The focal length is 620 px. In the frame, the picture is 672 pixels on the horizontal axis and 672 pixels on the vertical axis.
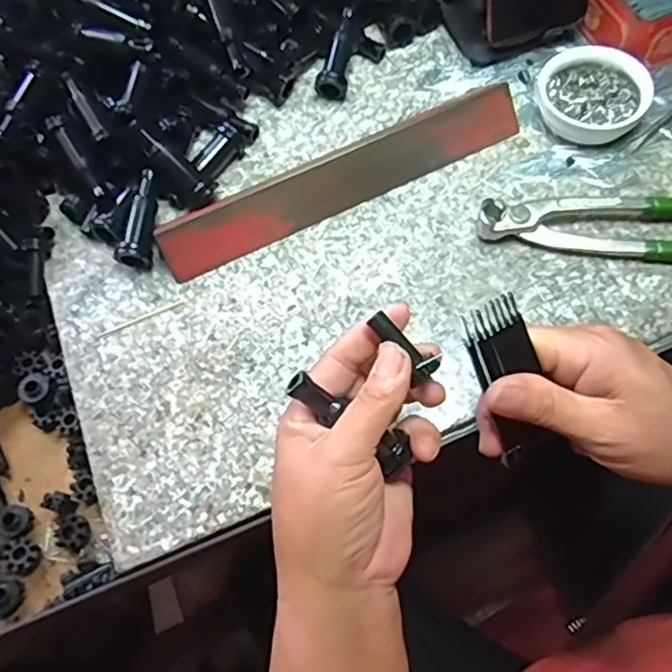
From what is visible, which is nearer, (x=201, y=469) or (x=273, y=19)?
(x=201, y=469)

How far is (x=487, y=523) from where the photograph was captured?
0.876 meters

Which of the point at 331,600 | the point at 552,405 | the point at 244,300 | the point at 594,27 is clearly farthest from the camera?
the point at 594,27

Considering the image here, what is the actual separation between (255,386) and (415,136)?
0.206m

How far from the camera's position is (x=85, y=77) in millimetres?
438

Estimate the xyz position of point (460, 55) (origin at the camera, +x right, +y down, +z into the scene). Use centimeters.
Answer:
(9.6, -21.8, 47.8)

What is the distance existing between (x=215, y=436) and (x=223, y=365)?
0.046m

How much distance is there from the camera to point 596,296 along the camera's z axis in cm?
38.4

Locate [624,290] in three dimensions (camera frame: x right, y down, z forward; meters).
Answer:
(0.180, -0.029, 0.385)

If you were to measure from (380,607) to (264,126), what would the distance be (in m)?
0.345

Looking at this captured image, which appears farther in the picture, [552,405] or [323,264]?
[323,264]

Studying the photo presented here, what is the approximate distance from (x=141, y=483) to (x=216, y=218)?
0.173 meters

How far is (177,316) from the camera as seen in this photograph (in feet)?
1.317

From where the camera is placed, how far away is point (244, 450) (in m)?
0.360

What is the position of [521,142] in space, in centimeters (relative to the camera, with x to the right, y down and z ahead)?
(13.2, -13.8, 44.0)

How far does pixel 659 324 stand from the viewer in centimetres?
37.4

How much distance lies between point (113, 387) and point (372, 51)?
1.042 ft

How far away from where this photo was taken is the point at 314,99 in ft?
1.550

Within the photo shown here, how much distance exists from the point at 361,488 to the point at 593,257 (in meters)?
0.235

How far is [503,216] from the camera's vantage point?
1.315 ft

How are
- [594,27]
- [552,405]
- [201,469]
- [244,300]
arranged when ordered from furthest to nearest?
[594,27] > [244,300] > [201,469] > [552,405]

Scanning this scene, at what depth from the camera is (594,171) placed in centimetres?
42.5

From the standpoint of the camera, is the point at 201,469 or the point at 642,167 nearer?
the point at 201,469
